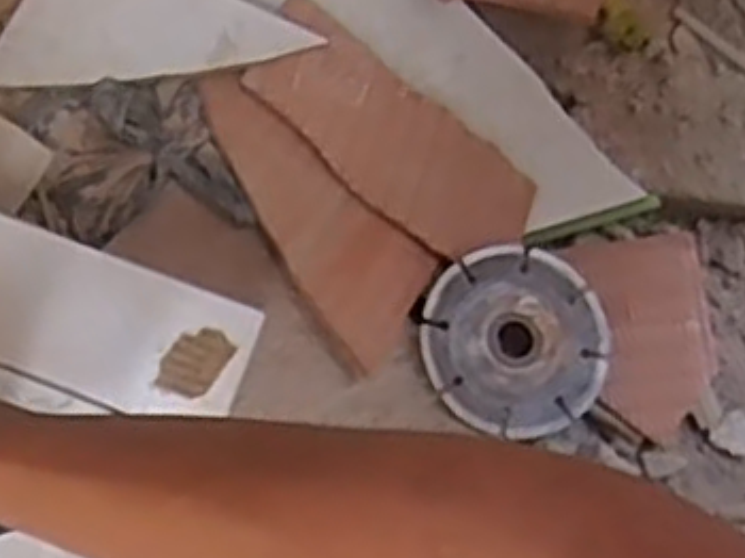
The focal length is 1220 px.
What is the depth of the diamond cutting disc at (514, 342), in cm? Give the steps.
Edge pixels: (513, 243), (513, 441)
Actual span ≈ 10.2 cm
Apparent span = 441 - 243 = 198 px
Distance = focal length * actual span / apparent span = 1220 * 10.2 / 198 = 62.8 cm
